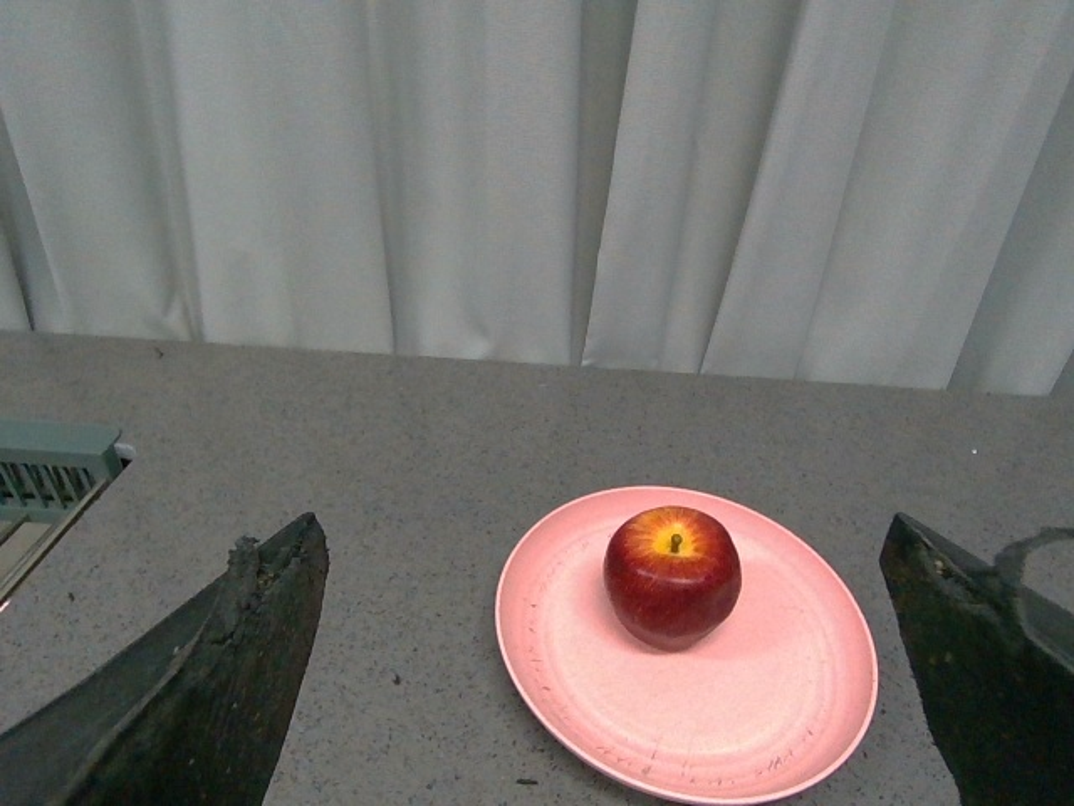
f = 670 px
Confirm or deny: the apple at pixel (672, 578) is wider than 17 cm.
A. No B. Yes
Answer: A
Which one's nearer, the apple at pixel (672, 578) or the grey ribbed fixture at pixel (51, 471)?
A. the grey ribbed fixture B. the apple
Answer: B
